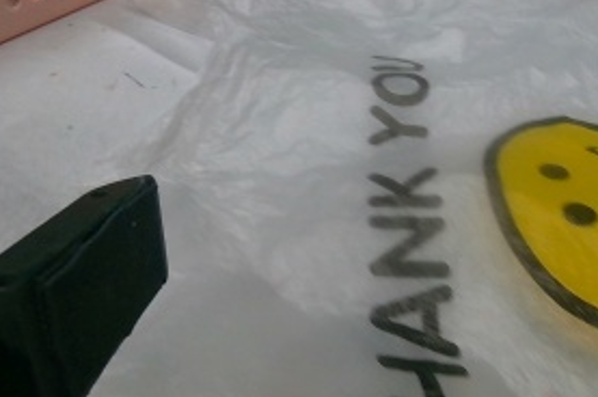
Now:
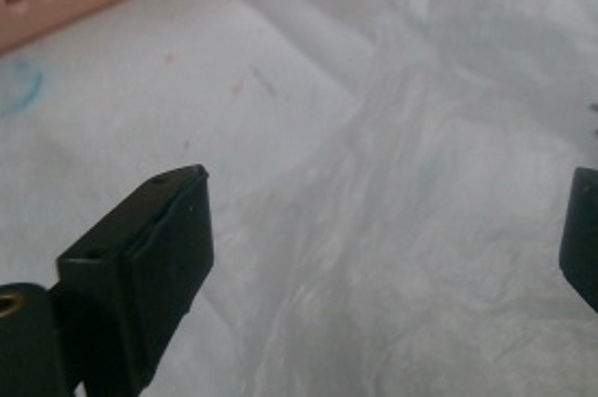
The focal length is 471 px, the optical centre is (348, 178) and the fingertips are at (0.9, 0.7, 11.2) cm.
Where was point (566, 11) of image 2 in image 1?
[357, 3]
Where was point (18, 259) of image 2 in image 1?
out of view
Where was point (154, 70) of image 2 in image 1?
[40, 83]
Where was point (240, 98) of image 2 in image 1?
[114, 92]
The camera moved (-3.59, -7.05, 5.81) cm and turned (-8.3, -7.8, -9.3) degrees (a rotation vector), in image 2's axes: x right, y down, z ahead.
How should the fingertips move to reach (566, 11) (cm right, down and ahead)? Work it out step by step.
Match in image 1: (357, 3)
Lens distortion: small
Corrected for the turn = (357, 3) rotated by (8.3, 7.8, 9.3) degrees = (461, -74)
Shift in x = 461 - 566 = -105 px
Pixels from centre = 461 - 348 = 113 px
Depth = (focal length × move right - pixels from centre × move ahead) / shift = (471 × (-3.59) - 113 × 5.81) / (-105) = (-1690.89 - 656.53) / (-105) = -2347.42 / (-105) = 22.4 cm
Right of the camera = (x - centre x) × depth / focal length = (566 - 348) × 22.4 / 471 = 10.4 cm
Down from the camera = (y - centre y) × depth / focal length = (11 - 178) × 22.4 / 471 = -7.9 cm
From the fingertips = (right, down, depth) - fingertips = (10.4, -7.9, 22.4) - (0.9, 0.7, 11.2) = (9.5, -8.6, 11.2) cm
Would closing now pinch that exact spot? no
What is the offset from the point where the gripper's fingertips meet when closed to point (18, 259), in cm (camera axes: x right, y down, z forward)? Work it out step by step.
Match in image 1: out of view, so can't triangulate
Depth by eye ≈ 16.9 cm
Right of the camera ≈ -12.0 cm
Down from the camera ≈ 3.0 cm
From the fingertips = (right, down, depth) - fingertips = (-12.0, 3.0, 16.9) - (0.9, 0.7, 11.2) = (-12.9, 2.3, 5.7) cm
Would closing now pinch that exact spot? no
